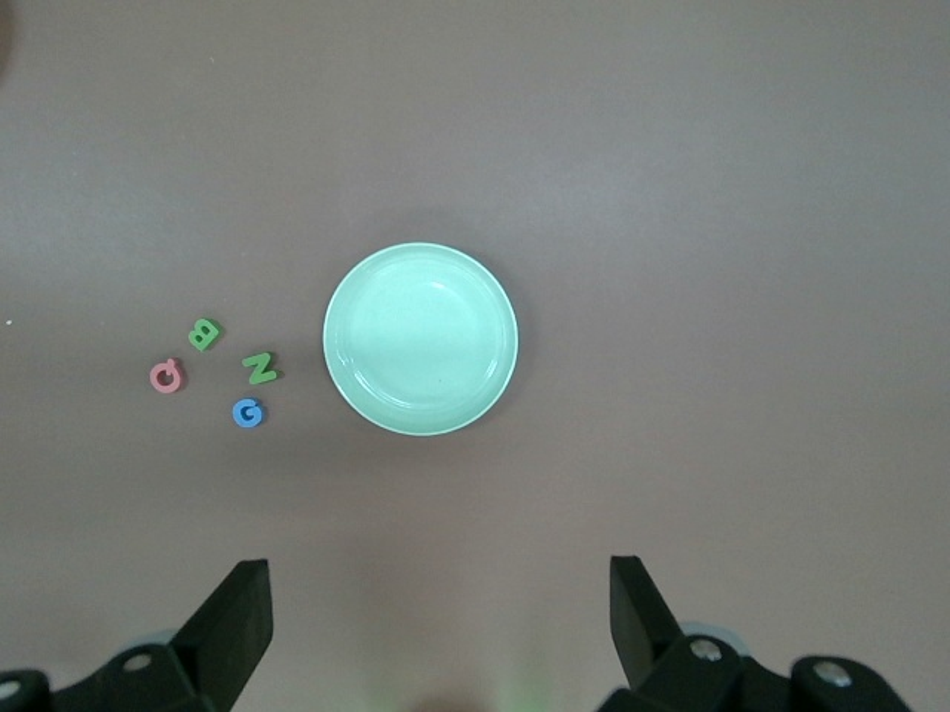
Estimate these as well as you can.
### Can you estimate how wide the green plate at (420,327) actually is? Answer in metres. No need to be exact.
~0.20 metres.

